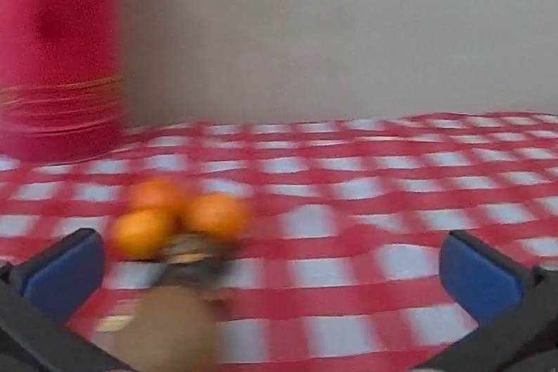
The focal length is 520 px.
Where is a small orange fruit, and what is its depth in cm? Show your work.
Location: (140, 235)
Edges: (142, 209), (142, 259)
Apparent size = 259 - 209 = 50 px
True size ≈ 3.2 cm
Depth = focal length · true size / apparent size = 520 · 3.2 / 50 = 33.3 cm
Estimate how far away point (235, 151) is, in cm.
51.7
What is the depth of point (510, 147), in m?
0.534
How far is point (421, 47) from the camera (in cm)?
64.8
